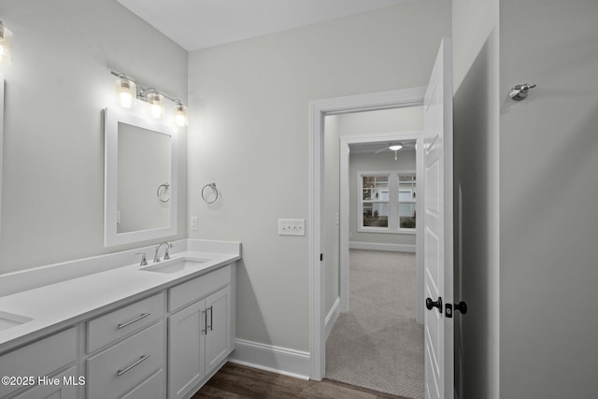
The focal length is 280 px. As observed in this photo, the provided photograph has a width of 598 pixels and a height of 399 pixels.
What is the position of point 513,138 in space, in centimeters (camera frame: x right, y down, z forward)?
(76, -22, 99)

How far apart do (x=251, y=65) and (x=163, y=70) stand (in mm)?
721

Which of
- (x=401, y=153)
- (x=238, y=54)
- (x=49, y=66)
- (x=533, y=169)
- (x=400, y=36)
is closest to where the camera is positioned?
(x=533, y=169)

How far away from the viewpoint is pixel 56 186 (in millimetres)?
1566

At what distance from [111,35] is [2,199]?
1.23m

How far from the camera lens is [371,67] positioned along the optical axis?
77.0 inches

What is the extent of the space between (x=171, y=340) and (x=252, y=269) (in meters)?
0.78

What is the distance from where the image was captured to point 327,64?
2.06 metres

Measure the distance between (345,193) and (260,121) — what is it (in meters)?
1.55

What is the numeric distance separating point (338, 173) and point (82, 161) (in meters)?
2.49

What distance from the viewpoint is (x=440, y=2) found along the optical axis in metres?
1.80

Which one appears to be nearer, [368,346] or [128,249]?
[128,249]

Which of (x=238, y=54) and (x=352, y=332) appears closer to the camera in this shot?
(x=238, y=54)

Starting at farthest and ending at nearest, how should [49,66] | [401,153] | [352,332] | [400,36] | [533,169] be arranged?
[401,153]
[352,332]
[400,36]
[49,66]
[533,169]

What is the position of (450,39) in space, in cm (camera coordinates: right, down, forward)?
(63, -66, 116)

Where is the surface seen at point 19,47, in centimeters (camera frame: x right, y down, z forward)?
(-143, -78, 142)

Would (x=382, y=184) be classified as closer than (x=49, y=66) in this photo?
No

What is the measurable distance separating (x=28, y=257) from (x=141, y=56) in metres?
1.53

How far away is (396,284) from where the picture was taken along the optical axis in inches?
175

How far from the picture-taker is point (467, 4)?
4.64ft

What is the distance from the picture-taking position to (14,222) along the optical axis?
4.58ft

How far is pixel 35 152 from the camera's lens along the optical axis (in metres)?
1.48

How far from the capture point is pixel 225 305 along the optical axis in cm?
216
